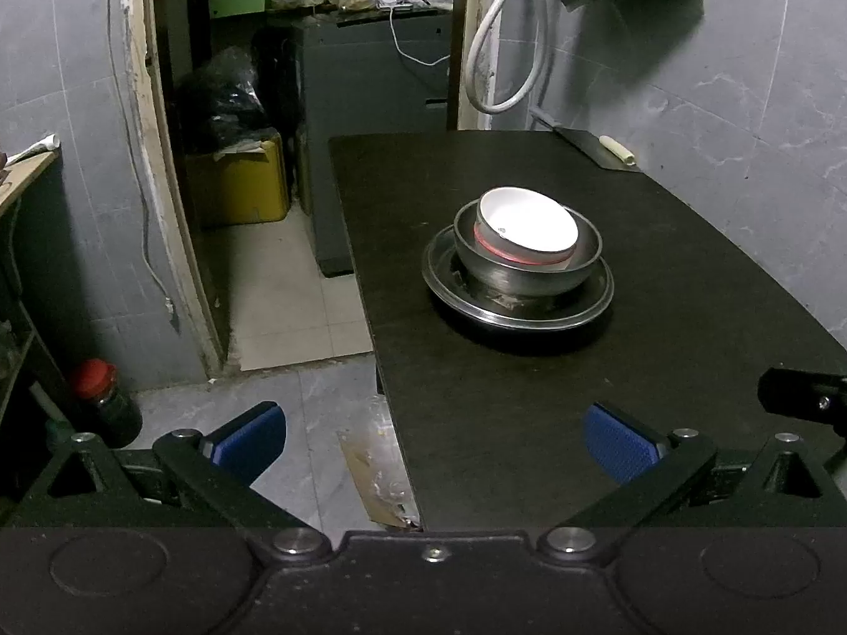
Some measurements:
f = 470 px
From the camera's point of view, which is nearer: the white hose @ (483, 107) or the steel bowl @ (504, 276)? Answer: steel bowl
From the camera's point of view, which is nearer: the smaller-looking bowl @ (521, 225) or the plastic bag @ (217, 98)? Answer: smaller-looking bowl
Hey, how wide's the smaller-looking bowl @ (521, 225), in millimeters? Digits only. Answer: 86
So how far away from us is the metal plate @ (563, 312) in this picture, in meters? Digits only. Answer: 0.362
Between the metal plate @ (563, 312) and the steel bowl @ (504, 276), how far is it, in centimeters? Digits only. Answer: 5.7
